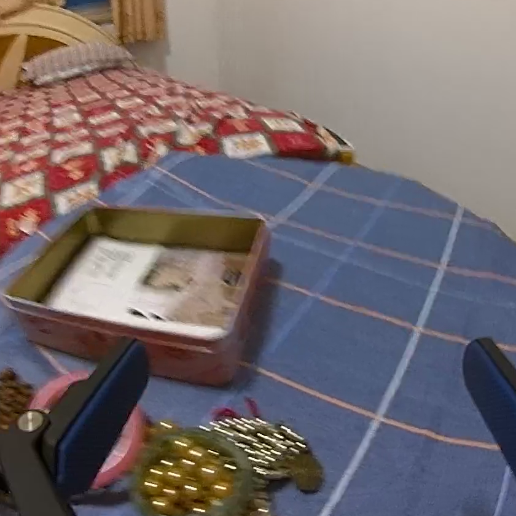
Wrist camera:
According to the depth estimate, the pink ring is one hundred sixty-three millimetres from the camera.
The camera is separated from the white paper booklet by three hundred twenty-two millimetres.
